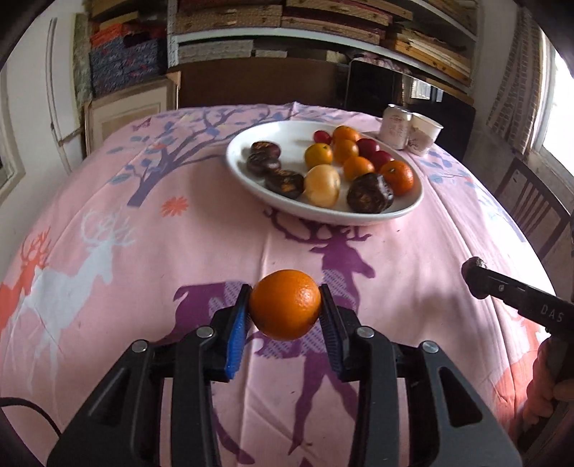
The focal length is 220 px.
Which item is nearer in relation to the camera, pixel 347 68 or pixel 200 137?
pixel 200 137

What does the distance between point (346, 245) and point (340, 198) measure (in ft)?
0.206

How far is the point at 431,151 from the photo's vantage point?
409 mm

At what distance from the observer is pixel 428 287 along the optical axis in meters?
0.171

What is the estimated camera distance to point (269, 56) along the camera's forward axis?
0.824 metres

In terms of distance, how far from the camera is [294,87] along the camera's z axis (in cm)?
92.6

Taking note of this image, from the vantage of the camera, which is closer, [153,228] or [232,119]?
[153,228]

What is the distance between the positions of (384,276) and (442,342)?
0.270ft

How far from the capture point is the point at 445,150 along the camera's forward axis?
108.4cm

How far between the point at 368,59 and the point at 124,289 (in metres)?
1.393

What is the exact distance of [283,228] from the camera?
8.20 inches

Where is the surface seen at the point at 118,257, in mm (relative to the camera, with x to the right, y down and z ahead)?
(-157, 19, 166)

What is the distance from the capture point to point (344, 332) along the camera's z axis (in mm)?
76

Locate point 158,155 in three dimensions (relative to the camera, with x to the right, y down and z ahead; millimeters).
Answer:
(-207, -132, 303)

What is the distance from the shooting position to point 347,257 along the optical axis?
0.190 m

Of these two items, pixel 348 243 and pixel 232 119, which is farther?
pixel 232 119

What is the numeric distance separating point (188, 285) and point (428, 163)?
18.10 inches

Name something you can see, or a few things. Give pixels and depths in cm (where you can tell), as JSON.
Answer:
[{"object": "wooden chair", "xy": [535, 212]}, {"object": "white plate", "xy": [258, 137], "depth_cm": 30.4}]
